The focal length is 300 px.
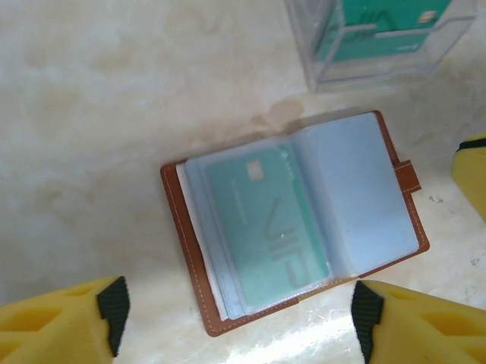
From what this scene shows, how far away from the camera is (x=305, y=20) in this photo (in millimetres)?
217

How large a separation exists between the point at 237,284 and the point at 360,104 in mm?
154

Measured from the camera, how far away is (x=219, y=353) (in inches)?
6.75

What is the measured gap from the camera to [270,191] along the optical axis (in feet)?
0.587

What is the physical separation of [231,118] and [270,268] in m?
0.098

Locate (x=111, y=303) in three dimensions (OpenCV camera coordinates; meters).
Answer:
(-0.036, 0.034, 0.084)

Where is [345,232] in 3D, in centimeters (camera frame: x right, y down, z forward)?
(6.6, 2.9, 18.2)

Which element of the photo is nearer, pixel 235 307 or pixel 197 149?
pixel 235 307

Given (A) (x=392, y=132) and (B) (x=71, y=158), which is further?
(A) (x=392, y=132)

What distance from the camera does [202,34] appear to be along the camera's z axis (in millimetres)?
200

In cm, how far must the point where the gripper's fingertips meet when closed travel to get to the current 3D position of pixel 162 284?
9.2

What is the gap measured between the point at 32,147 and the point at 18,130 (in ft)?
0.039

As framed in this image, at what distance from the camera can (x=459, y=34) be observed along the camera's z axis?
247mm

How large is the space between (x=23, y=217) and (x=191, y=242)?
92 mm

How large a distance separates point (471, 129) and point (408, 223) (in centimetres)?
11.0

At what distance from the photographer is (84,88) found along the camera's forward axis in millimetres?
179

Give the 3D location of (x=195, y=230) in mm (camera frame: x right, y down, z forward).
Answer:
(-24, 26, 169)

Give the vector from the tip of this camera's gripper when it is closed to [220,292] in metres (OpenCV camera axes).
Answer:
(-0.010, 0.025, 0.071)

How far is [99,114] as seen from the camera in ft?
0.584

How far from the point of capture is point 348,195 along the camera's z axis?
0.186m

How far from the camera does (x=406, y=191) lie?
0.658 feet

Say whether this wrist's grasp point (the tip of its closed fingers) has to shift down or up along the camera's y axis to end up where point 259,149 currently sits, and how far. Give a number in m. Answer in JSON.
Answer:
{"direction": "up", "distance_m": 0.055}

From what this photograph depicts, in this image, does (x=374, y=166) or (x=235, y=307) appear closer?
(x=235, y=307)

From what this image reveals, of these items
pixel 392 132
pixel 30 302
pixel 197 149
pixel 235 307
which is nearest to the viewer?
pixel 30 302

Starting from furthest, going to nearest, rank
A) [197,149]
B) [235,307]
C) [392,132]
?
[392,132] > [197,149] > [235,307]

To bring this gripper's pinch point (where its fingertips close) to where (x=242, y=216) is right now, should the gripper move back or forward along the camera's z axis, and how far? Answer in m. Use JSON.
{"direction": "forward", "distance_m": 0.079}

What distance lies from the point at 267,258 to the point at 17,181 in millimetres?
146
